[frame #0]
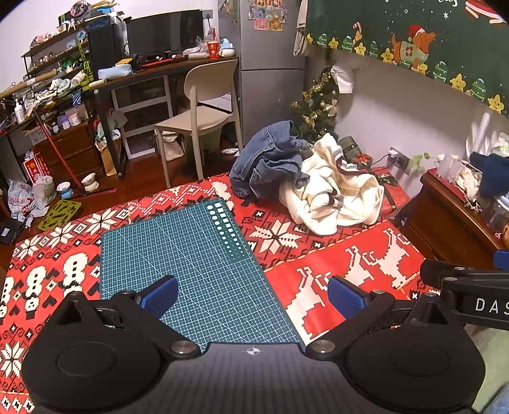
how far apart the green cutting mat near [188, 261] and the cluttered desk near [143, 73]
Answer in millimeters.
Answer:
1366 mm
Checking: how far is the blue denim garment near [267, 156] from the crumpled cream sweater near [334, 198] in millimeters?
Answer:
158 mm
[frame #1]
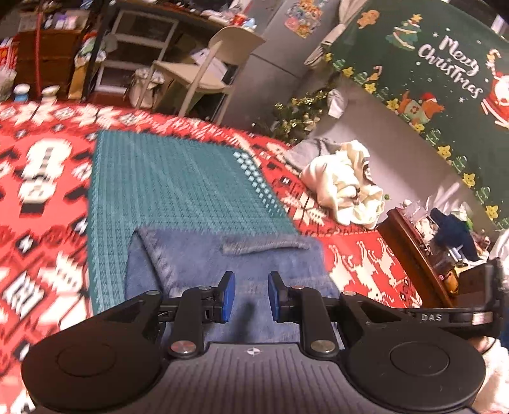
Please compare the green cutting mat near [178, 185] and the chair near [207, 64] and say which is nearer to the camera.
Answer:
The green cutting mat
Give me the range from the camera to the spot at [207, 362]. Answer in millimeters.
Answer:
54 mm
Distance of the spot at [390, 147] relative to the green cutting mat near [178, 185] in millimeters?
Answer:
1293 mm
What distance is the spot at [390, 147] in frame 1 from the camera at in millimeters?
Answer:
1166 mm
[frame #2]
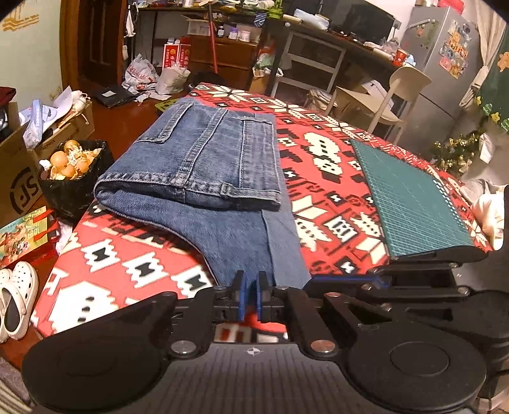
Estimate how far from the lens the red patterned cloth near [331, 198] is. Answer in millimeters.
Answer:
303 mm
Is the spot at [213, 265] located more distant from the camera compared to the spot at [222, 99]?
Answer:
No
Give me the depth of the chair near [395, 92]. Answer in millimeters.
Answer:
871 mm
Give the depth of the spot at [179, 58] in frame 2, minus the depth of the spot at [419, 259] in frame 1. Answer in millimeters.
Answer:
698 mm
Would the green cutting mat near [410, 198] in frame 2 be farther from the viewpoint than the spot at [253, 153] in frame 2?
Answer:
Yes
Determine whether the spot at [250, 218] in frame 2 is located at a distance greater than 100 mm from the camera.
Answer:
Yes
